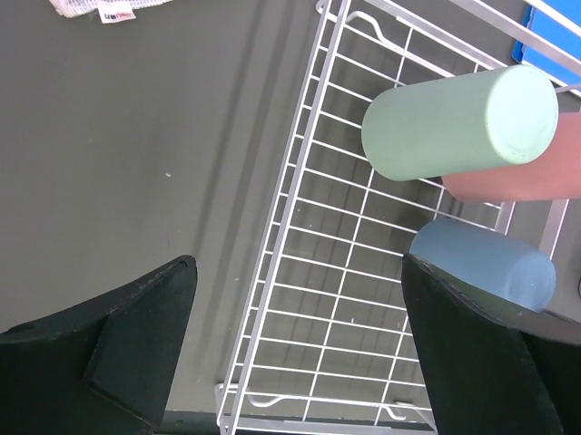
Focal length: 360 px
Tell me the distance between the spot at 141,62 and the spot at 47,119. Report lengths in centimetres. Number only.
8.9

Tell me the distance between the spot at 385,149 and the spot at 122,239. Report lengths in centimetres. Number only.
24.4

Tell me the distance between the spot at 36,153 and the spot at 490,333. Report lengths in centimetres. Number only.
34.0

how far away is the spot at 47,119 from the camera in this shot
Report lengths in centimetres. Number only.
28.7

